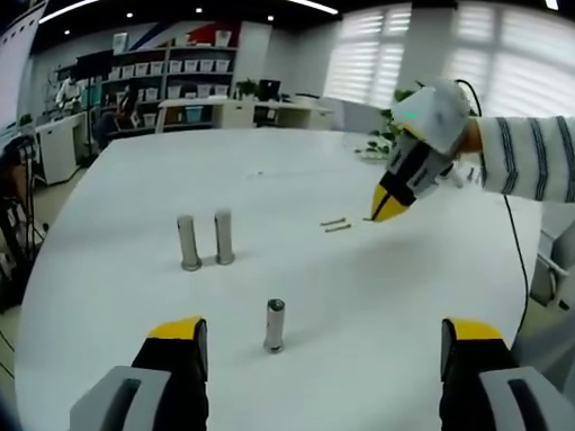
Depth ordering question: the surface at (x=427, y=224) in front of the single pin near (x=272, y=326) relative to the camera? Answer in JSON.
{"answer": false}
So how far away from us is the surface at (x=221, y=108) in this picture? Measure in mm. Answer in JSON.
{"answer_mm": 2725}
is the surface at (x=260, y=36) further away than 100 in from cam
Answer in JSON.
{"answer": true}
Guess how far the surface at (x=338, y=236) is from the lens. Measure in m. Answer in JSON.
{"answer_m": 0.366}
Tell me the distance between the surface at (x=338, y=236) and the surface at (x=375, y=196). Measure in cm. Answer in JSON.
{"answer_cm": 9.5}
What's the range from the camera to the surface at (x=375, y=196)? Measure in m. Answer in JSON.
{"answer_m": 0.303}
